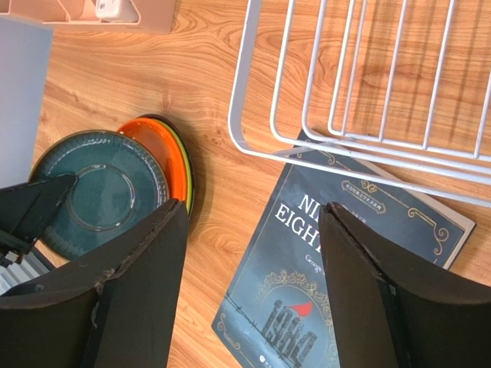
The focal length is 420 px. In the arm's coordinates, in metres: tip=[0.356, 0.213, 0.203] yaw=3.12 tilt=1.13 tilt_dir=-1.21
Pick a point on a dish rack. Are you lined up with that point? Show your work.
Dish rack: pixel (458, 48)
Spot straight below the gripper: (411, 207)
Offset right in the image ≈ 0.032 m
Offset up in the image ≈ 0.106 m
Image right, in the arm's axes = (cos(yaw), sin(yaw)) = (cos(3.12), sin(3.12)) = (-1.000, 0.022)
Image up, in the arm's axes = (-sin(yaw), cos(yaw)) = (-0.022, -1.000)
Move = offset right × image right + offset up × image up = 0.032 × (-1.000, 0.022) + 0.106 × (-0.022, -1.000) = (-0.034, -0.105) m
New position = tip + move = (0.356, 0.213) + (-0.034, -0.105) = (0.322, 0.108) m
Distance to move = √((-0.034)² + (-0.105)²) = 0.110 m
Lined up (within 0.02 m)? 0.110 ≥ 0.02, so no
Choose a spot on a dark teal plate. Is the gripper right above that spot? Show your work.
Dark teal plate: pixel (118, 192)
Spot straight below the gripper: (411, 207)
Offset right in the image ≈ -0.289 m
Offset up in the image ≈ 0.018 m
Image right, in the arm's axes = (cos(yaw), sin(yaw)) = (cos(3.12), sin(3.12)) = (-1.000, 0.022)
Image up, in the arm's axes = (-sin(yaw), cos(yaw)) = (-0.022, -1.000)
Move = offset right × image right + offset up × image up = -0.289 × (-1.000, 0.022) + 0.018 × (-0.022, -1.000) = (0.289, -0.024) m
New position = tip + move = (0.356, 0.213) + (0.289, -0.024) = (0.645, 0.189) m
Distance to move = √(0.289² + (-0.024)²) = 0.290 m
Lined up (within 0.02 m)? 0.290 ≥ 0.02, so no
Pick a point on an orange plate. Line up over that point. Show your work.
Orange plate: pixel (144, 130)
Spot straight below the gripper: (411, 207)
Offset right in the image ≈ -0.281 m
Offset up in the image ≈ 0.086 m
Image right, in the arm's axes = (cos(yaw), sin(yaw)) = (cos(3.12), sin(3.12)) = (-1.000, 0.022)
Image up, in the arm's axes = (-sin(yaw), cos(yaw)) = (-0.022, -1.000)
Move = offset right × image right + offset up × image up = -0.281 × (-1.000, 0.022) + 0.086 × (-0.022, -1.000) = (0.279, -0.092) m
New position = tip + move = (0.356, 0.213) + (0.279, -0.092) = (0.635, 0.121) m
Distance to move = √(0.279² + (-0.092)²) = 0.294 m
Already lined up (within 0.02 m)? 0.294 ≥ 0.02, so no
